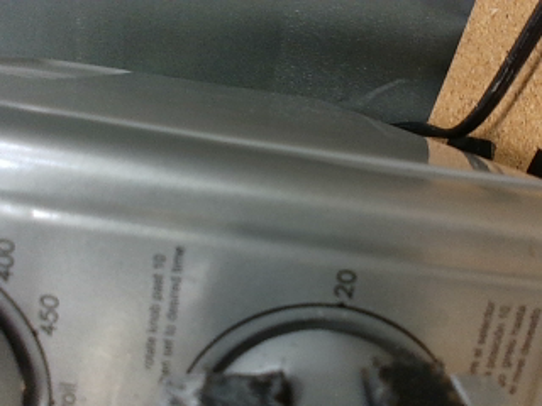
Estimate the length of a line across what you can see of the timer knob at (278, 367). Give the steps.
True size ≈ 1.9 cm
Opposite edges: (227, 367), (361, 367)
Apparent size = 361 - 227 = 134 px
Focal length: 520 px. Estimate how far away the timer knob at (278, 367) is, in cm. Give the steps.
Depth = focal length × true size / apparent size = 520 × 1.9 / 134 = 7.4 cm
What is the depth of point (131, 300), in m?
0.073
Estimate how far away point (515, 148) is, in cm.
23.9
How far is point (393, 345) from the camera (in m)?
0.075
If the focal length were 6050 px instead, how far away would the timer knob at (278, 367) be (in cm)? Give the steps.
Depth = focal length × true size / apparent size = 6050 × 1.9 / 134 = 85.8 cm
